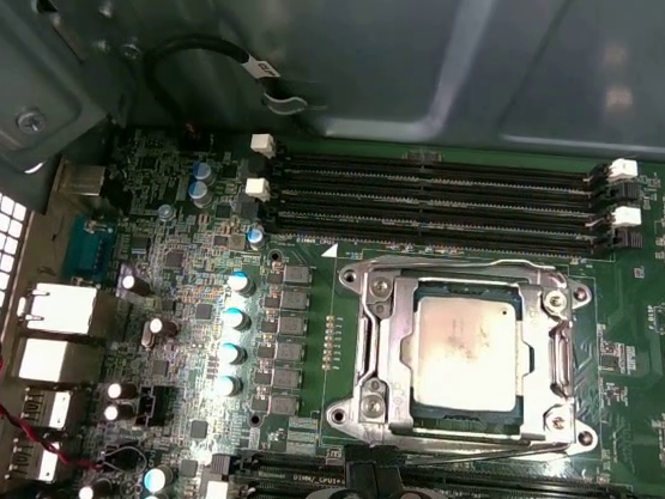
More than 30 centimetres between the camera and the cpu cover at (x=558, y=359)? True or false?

False.

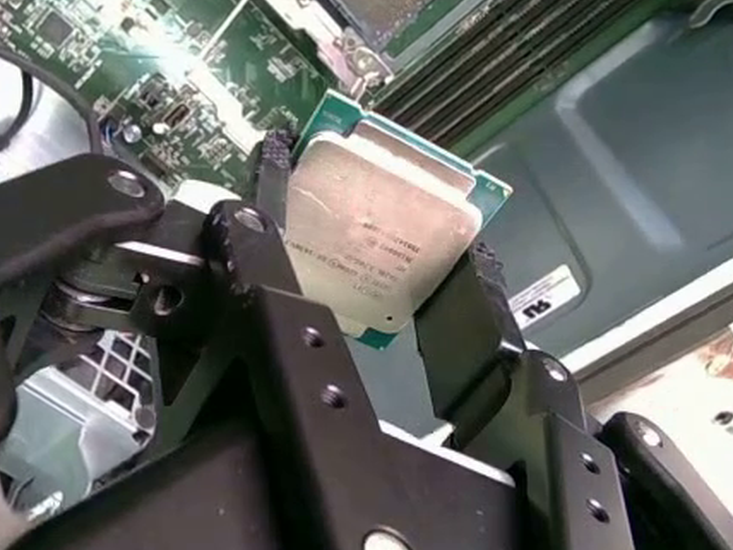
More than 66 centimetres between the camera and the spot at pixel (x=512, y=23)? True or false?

False.

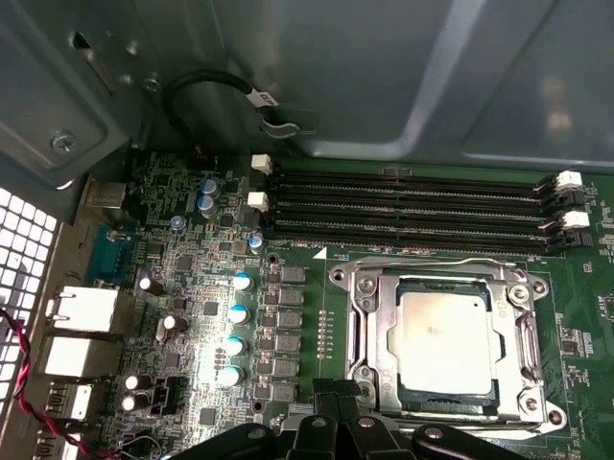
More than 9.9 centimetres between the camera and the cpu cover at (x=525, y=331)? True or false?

True.

